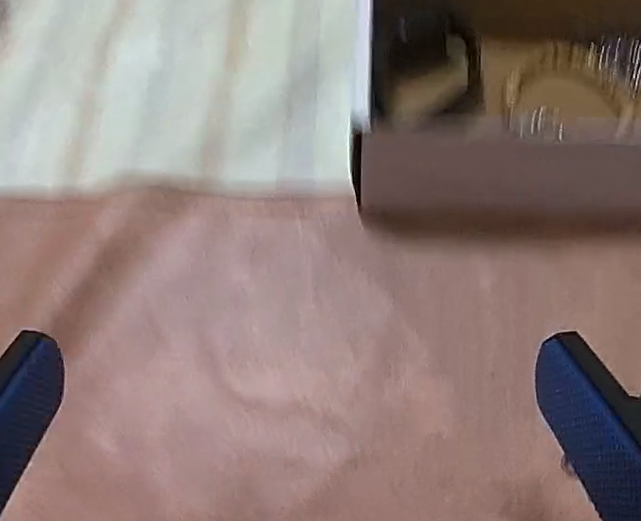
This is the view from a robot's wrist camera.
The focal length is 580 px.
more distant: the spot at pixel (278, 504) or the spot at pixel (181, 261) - the spot at pixel (181, 261)
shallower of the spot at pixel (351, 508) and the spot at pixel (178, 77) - the spot at pixel (351, 508)
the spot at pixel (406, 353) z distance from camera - 9.5 inches
